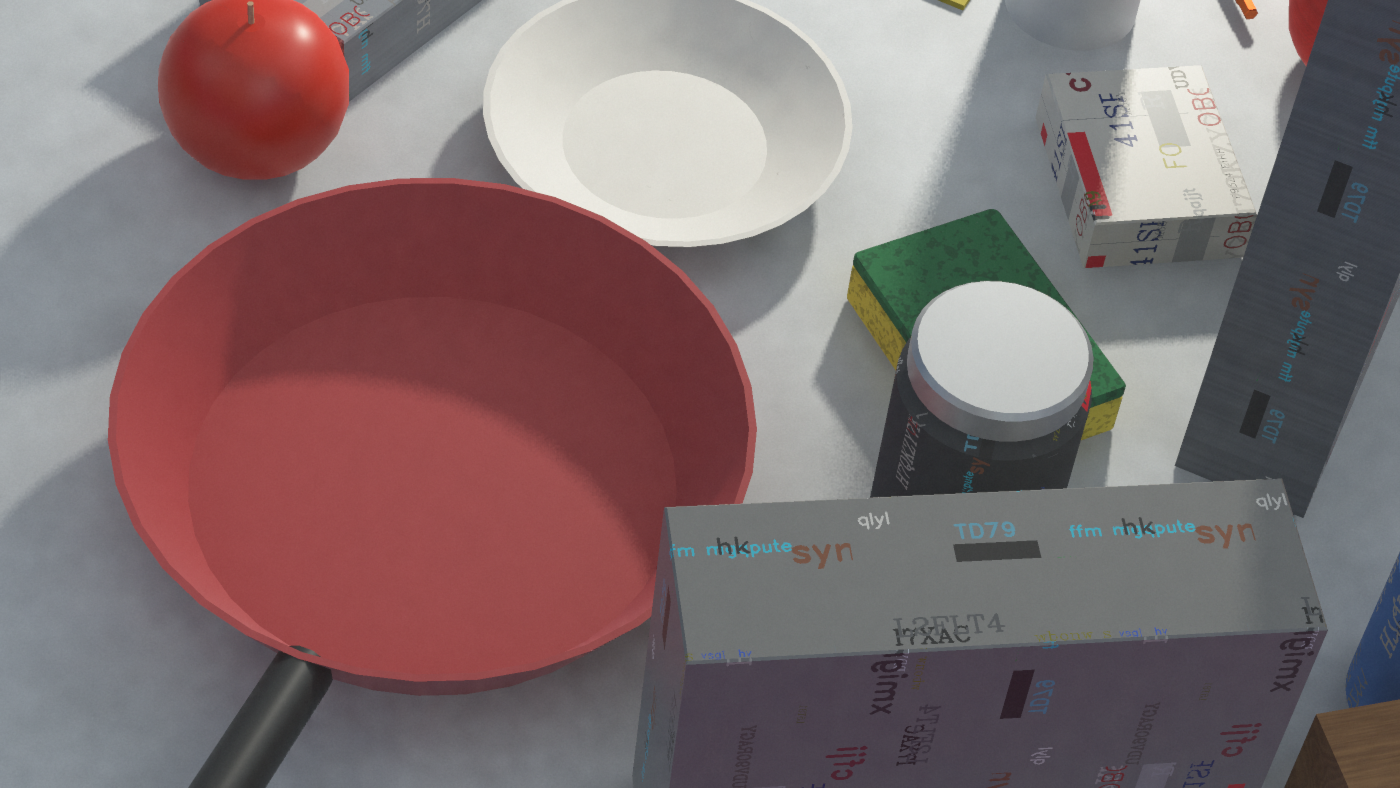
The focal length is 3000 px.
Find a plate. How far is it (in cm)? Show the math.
Location: (669, 115)
Endpoints: (485, 123), (851, 123)
Apparent span = 851 − 485 = 366 px
Real span ≈ 15.3 cm
Distance from the camera = focal length × real span ÷ apparent span = 3000 × 15.3 ÷ 366 = 125.4 cm
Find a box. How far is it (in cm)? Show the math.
Location: (1144, 166)
Endpoints: (1053, 172), (1236, 159)
Apparent span = √((1236 − 1053)² + (172 − 159)²) = 183 px
Real span ≈ 7.7 cm
Distance from the camera = focal length × real span ÷ apparent span = 3000 × 7.7 ÷ 183 = 126.2 cm
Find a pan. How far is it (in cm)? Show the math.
Location: (421, 440)
Endpoints: (148, 546), (719, 317)
Apparent span = √((719 − 148)² + (546 − 317)²) = 615 px
Real span ≈ 23.7 cm
Distance from the camera = focal length × real span ÷ apparent span = 3000 × 23.7 ÷ 615 = 115.6 cm
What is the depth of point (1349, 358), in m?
1.10
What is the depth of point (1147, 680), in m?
0.95
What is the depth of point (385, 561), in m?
1.12
